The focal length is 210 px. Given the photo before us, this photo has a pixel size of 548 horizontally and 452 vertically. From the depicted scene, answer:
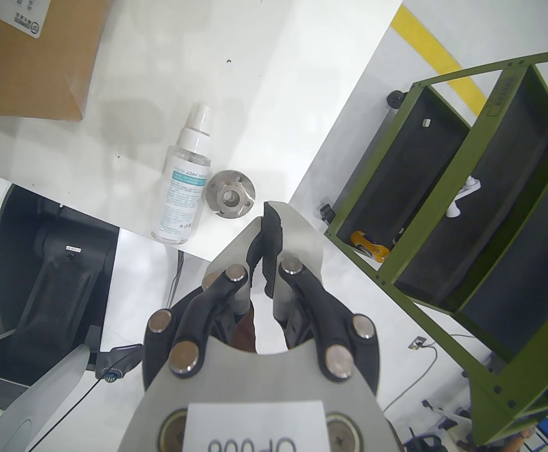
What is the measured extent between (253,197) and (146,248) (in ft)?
1.482

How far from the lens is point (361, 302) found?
1.233m

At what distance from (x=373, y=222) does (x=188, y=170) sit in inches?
35.81

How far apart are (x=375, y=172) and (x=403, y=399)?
223.8 centimetres

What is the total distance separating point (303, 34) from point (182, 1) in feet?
0.394

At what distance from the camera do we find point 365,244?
2.780 feet

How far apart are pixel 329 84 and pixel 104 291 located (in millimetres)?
793

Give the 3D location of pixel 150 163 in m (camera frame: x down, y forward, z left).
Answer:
(-0.064, 0.223, 0.122)

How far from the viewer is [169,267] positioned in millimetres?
621

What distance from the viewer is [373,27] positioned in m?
0.203

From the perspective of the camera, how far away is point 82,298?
60.4cm

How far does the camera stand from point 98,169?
21.7cm

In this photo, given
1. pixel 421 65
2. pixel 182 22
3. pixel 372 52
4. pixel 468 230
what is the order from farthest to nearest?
1. pixel 421 65
2. pixel 468 230
3. pixel 372 52
4. pixel 182 22

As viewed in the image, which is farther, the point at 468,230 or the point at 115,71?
the point at 468,230

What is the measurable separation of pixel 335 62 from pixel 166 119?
0.628ft

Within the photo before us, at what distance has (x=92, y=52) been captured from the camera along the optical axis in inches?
6.33

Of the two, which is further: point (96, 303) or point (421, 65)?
point (421, 65)

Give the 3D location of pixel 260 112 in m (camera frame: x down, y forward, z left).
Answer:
(-0.120, 0.220, 0.002)

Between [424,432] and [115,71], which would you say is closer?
[115,71]

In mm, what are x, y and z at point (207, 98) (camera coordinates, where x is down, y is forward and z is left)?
(-129, 208, 57)

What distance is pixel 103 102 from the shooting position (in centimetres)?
19.7

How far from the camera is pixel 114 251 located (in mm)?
638

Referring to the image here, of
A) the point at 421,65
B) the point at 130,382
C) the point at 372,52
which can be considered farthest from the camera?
the point at 130,382
